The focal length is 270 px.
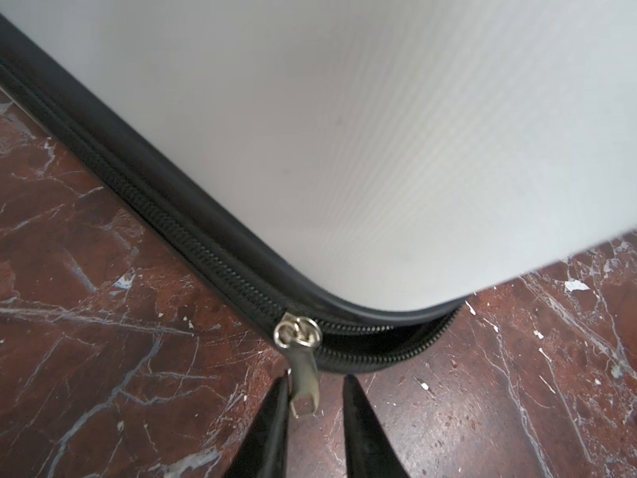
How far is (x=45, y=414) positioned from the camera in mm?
148

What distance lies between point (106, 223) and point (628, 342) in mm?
450

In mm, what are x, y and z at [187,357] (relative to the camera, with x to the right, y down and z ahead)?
(-84, 71, 172)

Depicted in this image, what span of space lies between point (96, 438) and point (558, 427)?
0.310 meters

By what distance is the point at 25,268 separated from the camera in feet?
0.565

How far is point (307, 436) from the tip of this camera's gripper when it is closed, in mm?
98

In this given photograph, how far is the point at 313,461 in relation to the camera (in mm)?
164

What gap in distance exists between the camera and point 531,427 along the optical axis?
19.9cm

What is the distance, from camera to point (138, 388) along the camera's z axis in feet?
0.527

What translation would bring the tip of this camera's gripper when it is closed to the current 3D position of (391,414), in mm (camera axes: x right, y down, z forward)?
(51, 61, 89)

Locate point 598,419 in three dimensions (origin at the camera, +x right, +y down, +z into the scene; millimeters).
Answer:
(220, 132, 212)

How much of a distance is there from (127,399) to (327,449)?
0.404 ft

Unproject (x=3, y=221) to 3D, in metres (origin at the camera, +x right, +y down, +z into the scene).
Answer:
(-0.214, -0.011, 0.180)

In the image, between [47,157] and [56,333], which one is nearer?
[56,333]

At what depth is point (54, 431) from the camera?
146 mm

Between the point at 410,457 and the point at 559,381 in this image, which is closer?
the point at 410,457

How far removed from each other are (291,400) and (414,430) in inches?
5.35

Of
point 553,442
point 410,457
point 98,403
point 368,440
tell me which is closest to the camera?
point 368,440

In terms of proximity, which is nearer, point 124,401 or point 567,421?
point 124,401

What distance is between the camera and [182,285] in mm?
188

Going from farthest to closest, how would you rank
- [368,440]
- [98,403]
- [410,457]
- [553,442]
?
[553,442], [410,457], [98,403], [368,440]

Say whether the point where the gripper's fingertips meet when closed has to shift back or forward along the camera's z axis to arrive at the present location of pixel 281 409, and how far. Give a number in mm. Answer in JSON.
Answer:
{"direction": "back", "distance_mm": 19}

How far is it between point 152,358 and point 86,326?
1.78 inches

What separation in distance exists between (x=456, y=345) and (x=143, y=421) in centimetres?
21.8

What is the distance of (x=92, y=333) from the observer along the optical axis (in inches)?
6.55

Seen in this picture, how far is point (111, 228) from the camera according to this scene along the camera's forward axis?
0.193 m

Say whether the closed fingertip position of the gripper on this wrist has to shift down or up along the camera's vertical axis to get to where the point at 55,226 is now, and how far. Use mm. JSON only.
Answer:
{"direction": "up", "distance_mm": 58}
